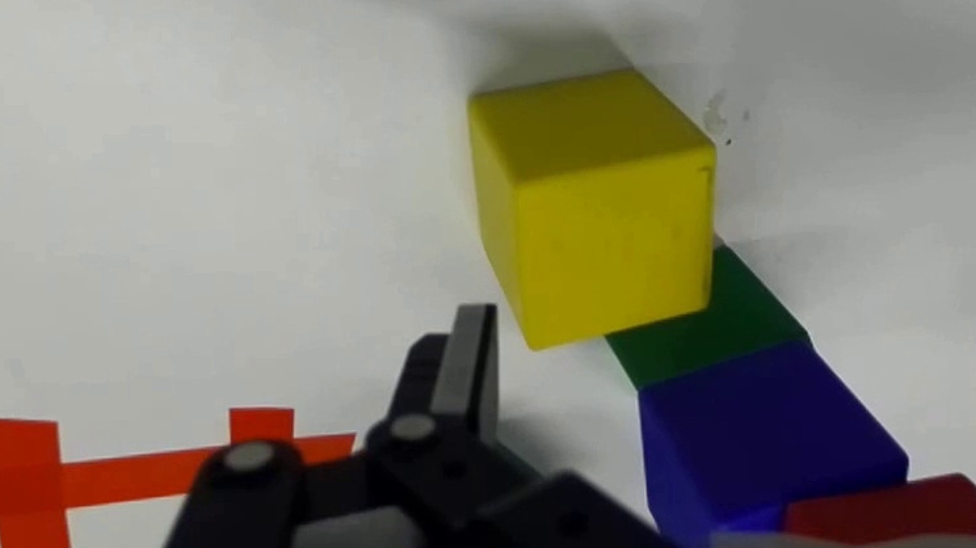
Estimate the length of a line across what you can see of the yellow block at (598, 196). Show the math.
Actual size ≈ 6.7 cm
Edge pixels: (578, 79), (621, 330)
Size in the image = √((621 − 578)² + (330 − 79)²) = 255 px
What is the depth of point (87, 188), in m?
0.22
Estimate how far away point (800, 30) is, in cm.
26.0
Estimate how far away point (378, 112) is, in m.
0.23
